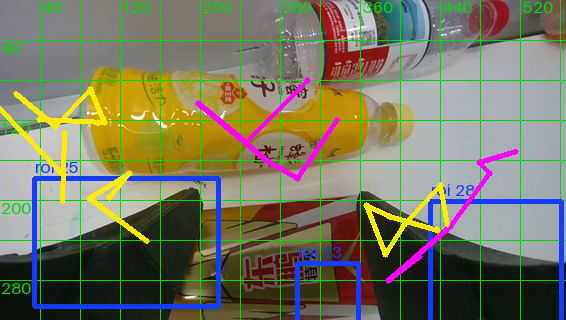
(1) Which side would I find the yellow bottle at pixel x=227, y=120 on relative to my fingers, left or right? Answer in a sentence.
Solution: Relative to the gripper, the yellow bottle at pixel x=227, y=120 is on the left.
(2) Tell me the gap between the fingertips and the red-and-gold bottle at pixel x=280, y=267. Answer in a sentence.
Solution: The gap between the jaw tips and the red-and-gold bottle at pixel x=280, y=267 is about 0.035 metres.
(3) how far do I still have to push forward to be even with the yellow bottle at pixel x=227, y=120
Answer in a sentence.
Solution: The along-axis distance from the fingertips to the yellow bottle at pixel x=227, y=120 works out to 0.043 metres.
